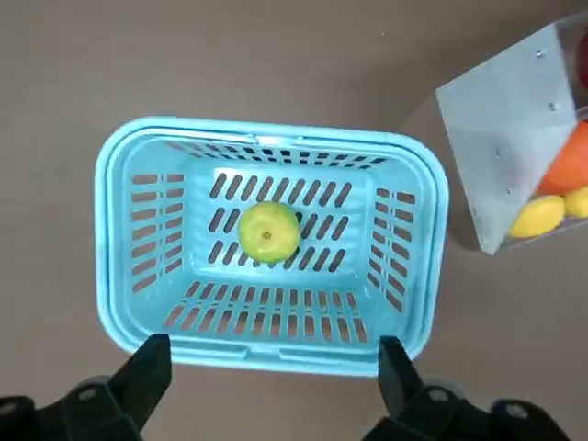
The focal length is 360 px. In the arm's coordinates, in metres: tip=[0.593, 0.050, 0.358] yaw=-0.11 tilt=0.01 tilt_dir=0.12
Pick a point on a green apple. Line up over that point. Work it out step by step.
Green apple: pixel (268, 225)
Where the gripper would land: (290, 237)
Error right in the image ≈ -0.026 m
Error up in the image ≈ 0.014 m
Image right, in the arm's axes = (cos(yaw), sin(yaw)) = (cos(-0.11), sin(-0.11)) = (0.994, -0.110)
Image up, in the arm's axes = (-sin(yaw), cos(yaw)) = (0.110, 0.994)
Move = error right × image right + error up × image up = -0.026 × (0.994, -0.110) + 0.014 × (0.110, 0.994) = (-0.024, 0.017) m
Target = tip + move = (0.593, 0.050) + (-0.024, 0.017) = (0.569, 0.067) m
Distance to move = √((-0.024)² + 0.017²) = 0.029 m
Lined up before the move (within 0.02 m)? 0.029 ≥ 0.02, so no
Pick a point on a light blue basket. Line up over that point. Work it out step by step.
Light blue basket: pixel (366, 192)
Where the gripper would land: (290, 237)
Error right in the image ≈ 0.105 m
Error up in the image ≈ 0.053 m
Image right, in the arm's axes = (cos(yaw), sin(yaw)) = (cos(-0.11), sin(-0.11)) = (0.994, -0.110)
Image up, in the arm's axes = (-sin(yaw), cos(yaw)) = (0.110, 0.994)
Move = error right × image right + error up × image up = 0.105 × (0.994, -0.110) + 0.053 × (0.110, 0.994) = (0.110, 0.041) m
Target = tip + move = (0.593, 0.050) + (0.110, 0.041) = (0.703, 0.091) m
Distance to move = √(0.110² + 0.041²) = 0.117 m
Lined up before the move (within 0.02 m)? 0.117 ≥ 0.02, so no
